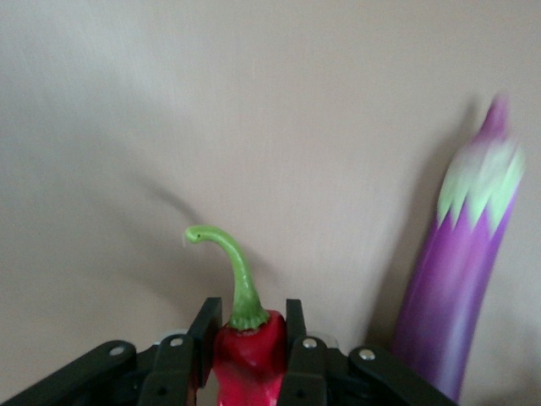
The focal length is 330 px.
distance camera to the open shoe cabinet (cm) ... not found
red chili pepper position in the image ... (248, 354)
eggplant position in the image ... (456, 288)
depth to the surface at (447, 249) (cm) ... 17.8
